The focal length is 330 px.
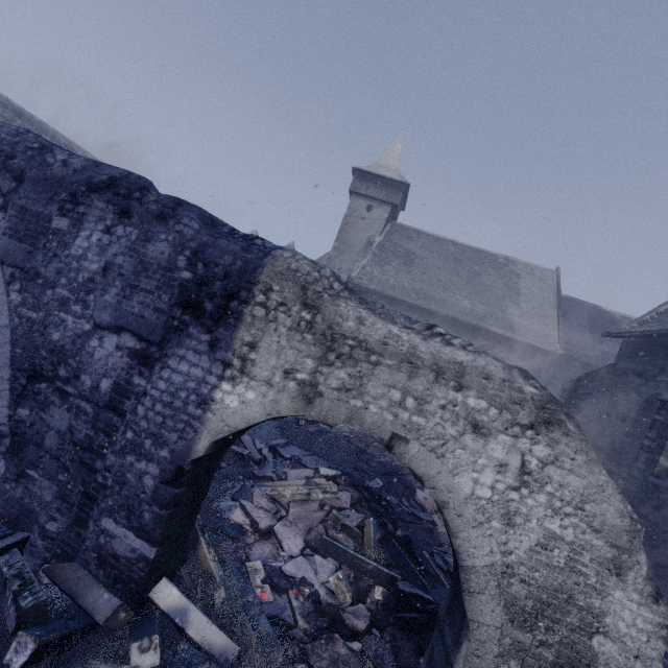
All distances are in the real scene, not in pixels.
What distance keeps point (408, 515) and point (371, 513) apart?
4.64ft

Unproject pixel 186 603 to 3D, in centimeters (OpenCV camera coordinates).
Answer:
(-159, 290, 359)

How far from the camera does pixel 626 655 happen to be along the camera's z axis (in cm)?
242

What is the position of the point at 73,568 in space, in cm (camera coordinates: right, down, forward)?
(-276, 248, 354)

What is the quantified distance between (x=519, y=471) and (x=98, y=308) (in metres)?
4.48

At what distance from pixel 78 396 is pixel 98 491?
1080 mm

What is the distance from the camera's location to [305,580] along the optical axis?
502 centimetres

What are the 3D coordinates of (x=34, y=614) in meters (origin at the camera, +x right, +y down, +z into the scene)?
(-2.58, 2.42, 2.89)

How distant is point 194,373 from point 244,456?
4.69 metres

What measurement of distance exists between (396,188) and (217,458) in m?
24.2

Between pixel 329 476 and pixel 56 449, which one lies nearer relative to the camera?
pixel 56 449

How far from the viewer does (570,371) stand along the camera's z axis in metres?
20.0

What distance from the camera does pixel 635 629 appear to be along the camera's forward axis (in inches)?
95.5

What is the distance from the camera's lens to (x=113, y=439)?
3.61 meters

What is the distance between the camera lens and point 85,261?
383 centimetres

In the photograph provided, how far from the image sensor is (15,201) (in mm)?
4117

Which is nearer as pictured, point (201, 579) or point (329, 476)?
point (201, 579)

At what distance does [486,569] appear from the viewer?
105 inches

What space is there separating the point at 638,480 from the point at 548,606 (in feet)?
25.7

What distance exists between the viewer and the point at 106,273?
12.3 feet

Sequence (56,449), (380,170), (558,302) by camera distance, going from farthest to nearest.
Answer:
(380,170), (558,302), (56,449)

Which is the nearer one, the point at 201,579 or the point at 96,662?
the point at 96,662

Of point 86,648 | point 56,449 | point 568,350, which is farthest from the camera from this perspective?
point 568,350
